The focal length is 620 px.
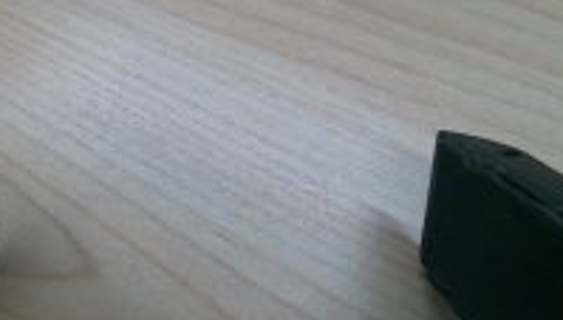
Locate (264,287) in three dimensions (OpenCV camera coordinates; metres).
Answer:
(-0.003, 0.022, 0.108)

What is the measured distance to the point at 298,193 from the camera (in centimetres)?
11.7

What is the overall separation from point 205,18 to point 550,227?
0.08m

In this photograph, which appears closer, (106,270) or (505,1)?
(106,270)

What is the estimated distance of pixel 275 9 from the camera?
0.14 meters

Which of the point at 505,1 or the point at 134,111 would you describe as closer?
the point at 134,111

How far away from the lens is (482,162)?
0.09m

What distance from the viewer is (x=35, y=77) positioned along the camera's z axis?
0.12 m

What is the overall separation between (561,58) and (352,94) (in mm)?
47

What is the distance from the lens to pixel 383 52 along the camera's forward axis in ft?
0.44

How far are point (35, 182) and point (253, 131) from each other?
43mm

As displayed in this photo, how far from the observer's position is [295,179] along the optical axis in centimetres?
11.8

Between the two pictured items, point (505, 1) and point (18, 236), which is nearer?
point (18, 236)

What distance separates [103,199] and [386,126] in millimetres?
57

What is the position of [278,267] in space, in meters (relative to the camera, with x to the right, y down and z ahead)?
(-0.001, 0.019, 0.110)

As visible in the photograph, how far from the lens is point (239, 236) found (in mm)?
111

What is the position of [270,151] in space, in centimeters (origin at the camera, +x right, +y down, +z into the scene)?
(-0.3, -0.2, 12.0)

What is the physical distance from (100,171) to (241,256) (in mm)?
30

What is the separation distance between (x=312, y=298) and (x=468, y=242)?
3.1 cm

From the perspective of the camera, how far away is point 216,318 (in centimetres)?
10.4

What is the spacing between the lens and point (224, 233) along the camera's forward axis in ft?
0.36
